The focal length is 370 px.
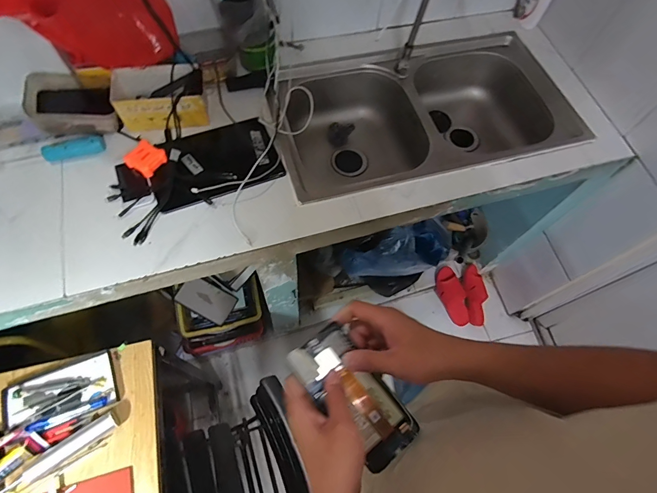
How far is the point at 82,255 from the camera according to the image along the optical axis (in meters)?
0.715

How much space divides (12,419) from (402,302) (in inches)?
48.60

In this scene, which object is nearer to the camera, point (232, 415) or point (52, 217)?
point (52, 217)

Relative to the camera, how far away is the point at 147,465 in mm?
653

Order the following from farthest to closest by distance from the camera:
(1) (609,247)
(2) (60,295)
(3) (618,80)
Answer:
(3) (618,80) > (1) (609,247) > (2) (60,295)

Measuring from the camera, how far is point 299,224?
2.594 ft

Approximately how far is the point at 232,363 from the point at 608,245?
1308 mm

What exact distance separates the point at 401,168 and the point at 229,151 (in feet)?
1.541

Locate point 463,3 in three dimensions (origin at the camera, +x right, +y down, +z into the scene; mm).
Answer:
(373, -673, 1021)

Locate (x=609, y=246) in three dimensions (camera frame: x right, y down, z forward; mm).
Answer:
(832, -1, 1090)

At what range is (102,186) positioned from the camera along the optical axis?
2.545 feet

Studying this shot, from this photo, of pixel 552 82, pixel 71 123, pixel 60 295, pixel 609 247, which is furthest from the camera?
pixel 609 247

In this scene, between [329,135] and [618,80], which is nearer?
[329,135]

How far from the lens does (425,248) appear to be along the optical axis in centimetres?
116.9

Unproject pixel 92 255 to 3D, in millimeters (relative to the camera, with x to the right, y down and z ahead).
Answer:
(-458, 18, 714)

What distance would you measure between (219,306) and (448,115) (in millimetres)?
911

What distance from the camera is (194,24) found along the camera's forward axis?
2.870 feet

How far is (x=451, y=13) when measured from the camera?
1061 mm

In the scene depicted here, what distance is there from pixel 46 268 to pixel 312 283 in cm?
82.0

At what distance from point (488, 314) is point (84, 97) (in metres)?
1.559

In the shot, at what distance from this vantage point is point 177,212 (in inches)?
30.32

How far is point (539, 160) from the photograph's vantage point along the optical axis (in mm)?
877
